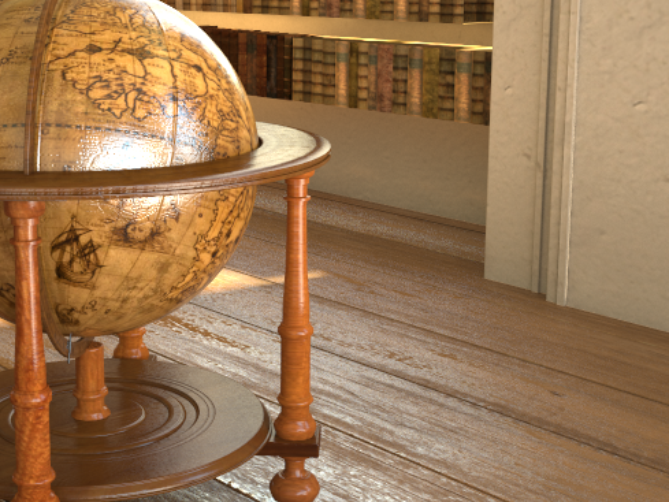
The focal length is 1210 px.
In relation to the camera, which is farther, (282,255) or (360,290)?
(282,255)

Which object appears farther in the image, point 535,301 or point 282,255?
point 282,255

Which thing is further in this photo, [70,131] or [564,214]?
[564,214]

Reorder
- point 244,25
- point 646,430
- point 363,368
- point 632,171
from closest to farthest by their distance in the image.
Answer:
1. point 646,430
2. point 363,368
3. point 632,171
4. point 244,25

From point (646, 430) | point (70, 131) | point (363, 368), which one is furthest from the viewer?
point (363, 368)

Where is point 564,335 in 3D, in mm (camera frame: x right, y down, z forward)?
(900, 331, 4867)

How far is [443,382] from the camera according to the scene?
430cm

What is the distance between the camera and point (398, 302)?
17.3ft

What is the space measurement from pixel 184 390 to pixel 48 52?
116 centimetres

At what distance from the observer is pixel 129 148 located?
270 cm

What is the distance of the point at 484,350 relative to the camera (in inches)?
183

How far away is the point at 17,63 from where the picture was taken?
2.71m

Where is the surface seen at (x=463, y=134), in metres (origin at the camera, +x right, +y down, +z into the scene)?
(0.72, -0.66, 6.88)

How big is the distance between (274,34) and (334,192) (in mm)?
1179

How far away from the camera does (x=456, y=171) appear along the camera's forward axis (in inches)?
274

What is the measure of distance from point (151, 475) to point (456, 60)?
3584 millimetres

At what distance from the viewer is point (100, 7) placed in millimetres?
2827

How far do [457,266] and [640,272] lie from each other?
1.15 m

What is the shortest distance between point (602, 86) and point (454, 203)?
6.88 ft

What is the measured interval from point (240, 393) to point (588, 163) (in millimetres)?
2235

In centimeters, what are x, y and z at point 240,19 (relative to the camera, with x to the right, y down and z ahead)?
(-64, -157, 816)

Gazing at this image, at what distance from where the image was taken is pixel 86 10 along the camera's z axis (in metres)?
2.81

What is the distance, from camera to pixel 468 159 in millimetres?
6878
